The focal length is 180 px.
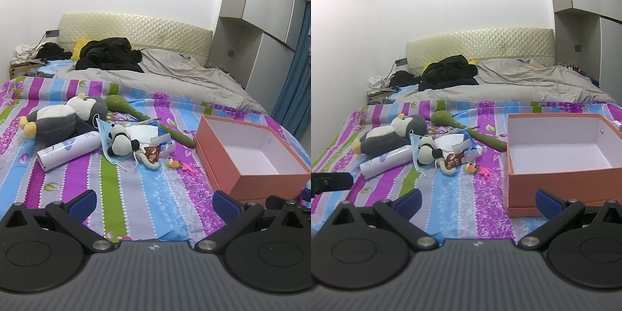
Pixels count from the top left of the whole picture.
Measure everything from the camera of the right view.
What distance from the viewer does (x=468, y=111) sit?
2.700 feet

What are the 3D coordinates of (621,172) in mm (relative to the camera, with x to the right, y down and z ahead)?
(310, 40, 255)

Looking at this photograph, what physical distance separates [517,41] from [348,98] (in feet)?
6.45

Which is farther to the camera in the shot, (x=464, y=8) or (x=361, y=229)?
(x=464, y=8)

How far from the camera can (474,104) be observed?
2.802 ft

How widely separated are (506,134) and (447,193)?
33.6cm

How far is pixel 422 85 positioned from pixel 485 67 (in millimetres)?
495

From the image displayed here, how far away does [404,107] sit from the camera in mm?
916

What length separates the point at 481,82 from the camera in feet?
3.79

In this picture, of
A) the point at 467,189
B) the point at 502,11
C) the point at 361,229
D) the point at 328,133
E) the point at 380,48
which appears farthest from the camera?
the point at 380,48

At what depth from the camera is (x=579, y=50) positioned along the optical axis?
5.395 ft

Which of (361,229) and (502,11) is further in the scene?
(502,11)

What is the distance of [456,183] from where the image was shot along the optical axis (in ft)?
1.59

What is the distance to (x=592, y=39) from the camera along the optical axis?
1310mm

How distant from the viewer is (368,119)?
957mm

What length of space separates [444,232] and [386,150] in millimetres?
413

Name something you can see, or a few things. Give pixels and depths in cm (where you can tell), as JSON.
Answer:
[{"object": "orange box", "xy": [572, 182], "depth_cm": 28.7}, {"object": "penguin plush", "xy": [390, 138], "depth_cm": 63.4}, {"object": "white cylinder", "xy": [387, 161], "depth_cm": 57.0}, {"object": "green toy", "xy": [471, 131]}, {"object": "face mask", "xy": [416, 143], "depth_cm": 64.1}, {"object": "yellow bird", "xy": [471, 167], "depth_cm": 50.1}]

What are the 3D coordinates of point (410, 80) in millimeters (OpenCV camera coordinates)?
(-672, -866, 1874)
